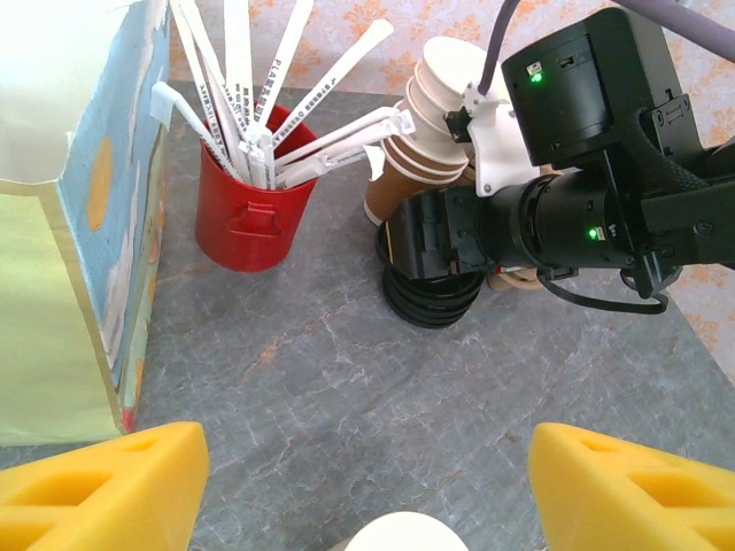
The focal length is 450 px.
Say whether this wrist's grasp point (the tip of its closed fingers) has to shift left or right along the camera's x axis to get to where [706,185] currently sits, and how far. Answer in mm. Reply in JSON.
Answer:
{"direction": "right", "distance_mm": 137}

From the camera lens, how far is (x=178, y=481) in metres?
0.081

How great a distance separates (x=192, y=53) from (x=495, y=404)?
389 mm

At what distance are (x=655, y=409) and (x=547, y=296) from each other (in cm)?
16.8

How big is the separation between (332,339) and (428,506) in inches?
6.26

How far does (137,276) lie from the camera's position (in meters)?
0.253

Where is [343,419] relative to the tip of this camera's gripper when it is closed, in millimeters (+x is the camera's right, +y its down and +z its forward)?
(-16, 84, 281)

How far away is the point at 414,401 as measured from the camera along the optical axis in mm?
405

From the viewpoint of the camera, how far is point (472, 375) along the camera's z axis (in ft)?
1.442

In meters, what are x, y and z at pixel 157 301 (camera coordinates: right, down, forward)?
(-0.169, 0.020, 0.372)

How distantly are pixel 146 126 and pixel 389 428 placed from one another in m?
0.290

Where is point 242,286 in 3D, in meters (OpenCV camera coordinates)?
(-0.107, 0.009, 0.406)

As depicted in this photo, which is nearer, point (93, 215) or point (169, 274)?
point (93, 215)

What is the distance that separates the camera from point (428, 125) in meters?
0.372

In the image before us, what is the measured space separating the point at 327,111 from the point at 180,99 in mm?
355

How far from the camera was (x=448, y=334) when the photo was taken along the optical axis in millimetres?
455

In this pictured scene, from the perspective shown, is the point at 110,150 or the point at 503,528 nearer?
the point at 110,150

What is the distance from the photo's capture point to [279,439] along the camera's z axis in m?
0.349

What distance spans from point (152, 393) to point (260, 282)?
0.130 m

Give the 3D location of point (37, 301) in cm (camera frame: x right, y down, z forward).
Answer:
(-10.6, 0.8, 14.6)

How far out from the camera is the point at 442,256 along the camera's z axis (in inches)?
13.04

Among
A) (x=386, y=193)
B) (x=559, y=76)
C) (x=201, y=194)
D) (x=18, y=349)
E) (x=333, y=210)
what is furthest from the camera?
(x=333, y=210)

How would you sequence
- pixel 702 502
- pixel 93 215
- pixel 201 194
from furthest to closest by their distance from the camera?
1. pixel 201 194
2. pixel 93 215
3. pixel 702 502

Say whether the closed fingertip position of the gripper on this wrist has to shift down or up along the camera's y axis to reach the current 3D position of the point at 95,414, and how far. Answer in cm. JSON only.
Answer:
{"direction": "down", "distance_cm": 4.2}

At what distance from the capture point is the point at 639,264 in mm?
219

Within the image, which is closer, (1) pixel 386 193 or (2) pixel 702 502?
(2) pixel 702 502

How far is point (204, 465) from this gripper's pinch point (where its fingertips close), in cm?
3.5
